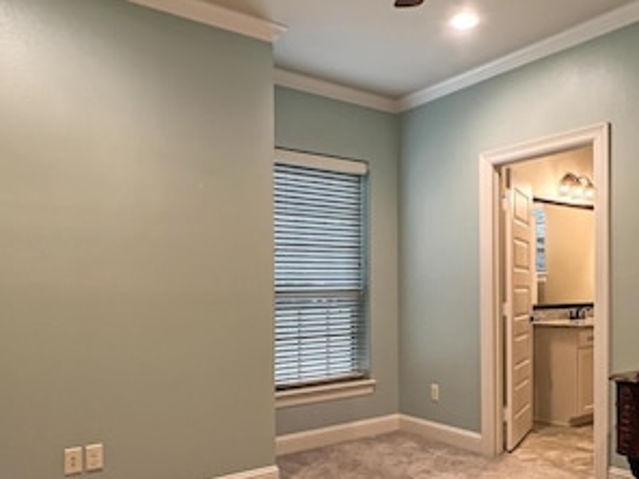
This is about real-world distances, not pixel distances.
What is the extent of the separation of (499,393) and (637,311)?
4.02 feet

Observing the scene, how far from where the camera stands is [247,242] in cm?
354

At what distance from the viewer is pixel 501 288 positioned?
13.7 ft

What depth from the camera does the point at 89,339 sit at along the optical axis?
3.00m

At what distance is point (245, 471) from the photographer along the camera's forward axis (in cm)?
336

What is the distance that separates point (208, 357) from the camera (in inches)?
131

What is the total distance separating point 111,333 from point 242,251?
0.87m

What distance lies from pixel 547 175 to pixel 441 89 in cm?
177

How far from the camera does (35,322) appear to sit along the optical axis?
287 cm

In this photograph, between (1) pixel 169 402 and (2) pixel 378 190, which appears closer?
(1) pixel 169 402

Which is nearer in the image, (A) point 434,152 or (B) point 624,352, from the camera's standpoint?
(B) point 624,352

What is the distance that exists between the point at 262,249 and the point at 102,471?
1485 millimetres

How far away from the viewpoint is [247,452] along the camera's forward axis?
11.1ft

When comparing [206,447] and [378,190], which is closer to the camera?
[206,447]

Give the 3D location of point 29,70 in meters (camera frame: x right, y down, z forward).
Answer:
(-1.33, -0.76, 2.97)

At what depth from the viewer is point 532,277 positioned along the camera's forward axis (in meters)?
4.65

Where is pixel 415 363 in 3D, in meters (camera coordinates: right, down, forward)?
(0.80, 1.03, 4.72)

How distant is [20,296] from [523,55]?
3.29 meters

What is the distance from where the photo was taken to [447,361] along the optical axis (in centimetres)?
442

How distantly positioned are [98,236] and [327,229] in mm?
2008

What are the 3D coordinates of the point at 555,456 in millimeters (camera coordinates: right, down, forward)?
(1694, 1557, 3973)
